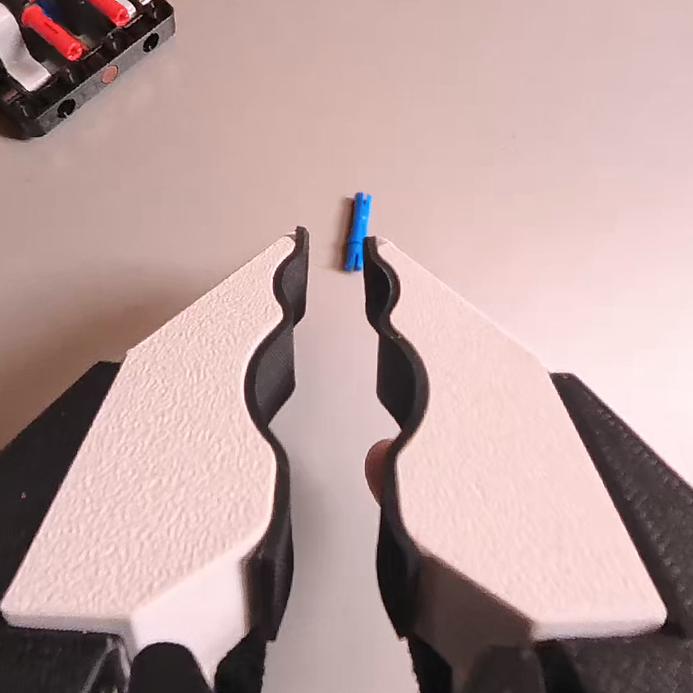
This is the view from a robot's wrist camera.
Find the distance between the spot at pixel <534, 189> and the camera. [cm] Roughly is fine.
21 centimetres.
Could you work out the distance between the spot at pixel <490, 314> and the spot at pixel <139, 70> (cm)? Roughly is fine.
Somewhere around 13 centimetres.
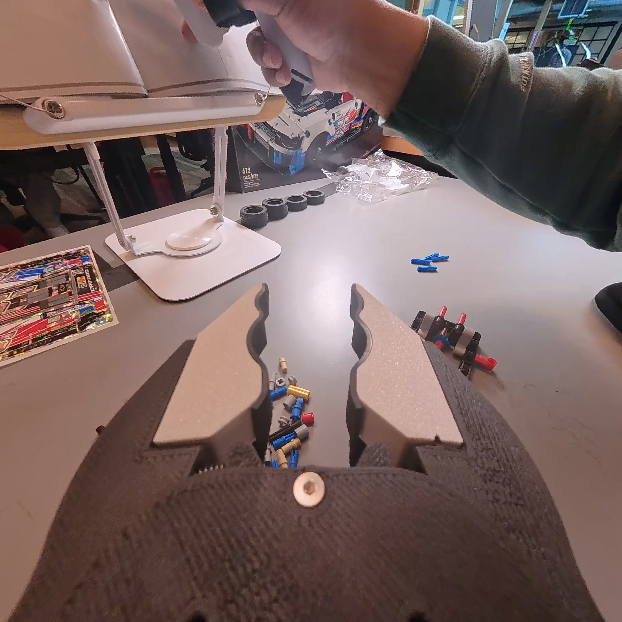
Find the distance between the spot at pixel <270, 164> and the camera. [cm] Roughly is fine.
54 centimetres.
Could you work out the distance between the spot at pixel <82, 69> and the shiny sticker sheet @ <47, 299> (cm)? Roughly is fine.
Somewhere around 22 centimetres.
